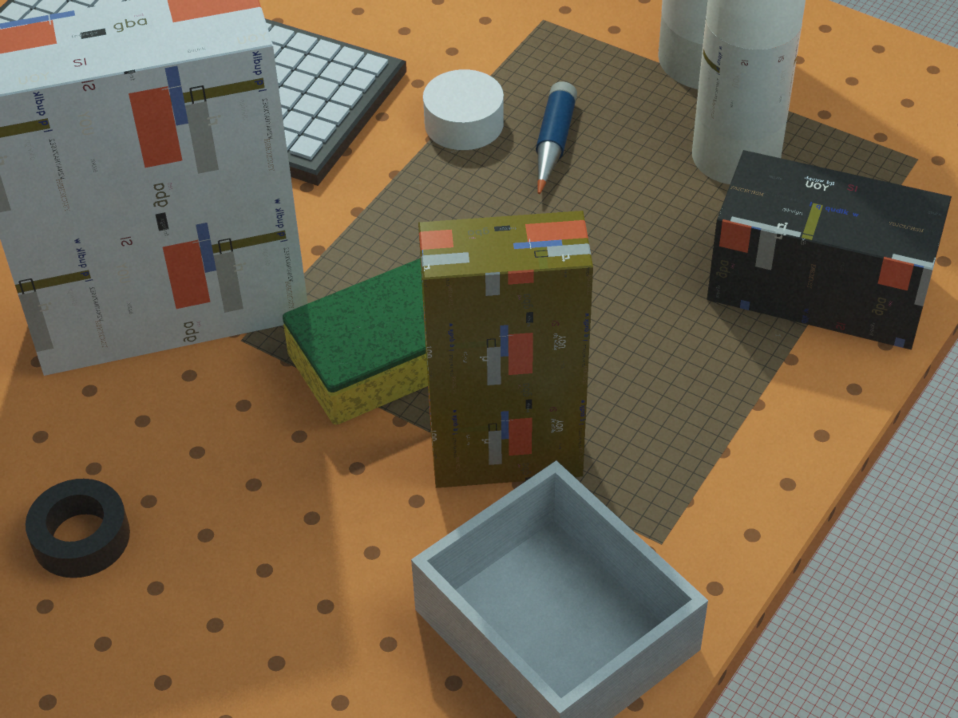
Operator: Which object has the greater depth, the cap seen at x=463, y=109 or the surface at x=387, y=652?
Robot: the cap seen at x=463, y=109
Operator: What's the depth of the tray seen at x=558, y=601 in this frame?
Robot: 36.9 inches
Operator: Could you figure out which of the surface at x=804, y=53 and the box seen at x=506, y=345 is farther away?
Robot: the surface at x=804, y=53
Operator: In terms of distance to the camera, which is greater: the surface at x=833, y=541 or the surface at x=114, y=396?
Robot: the surface at x=833, y=541
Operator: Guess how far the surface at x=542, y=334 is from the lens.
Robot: 35.3 inches
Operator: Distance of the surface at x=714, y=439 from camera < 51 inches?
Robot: yes
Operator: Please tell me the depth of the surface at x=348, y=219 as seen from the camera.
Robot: 44.8 inches
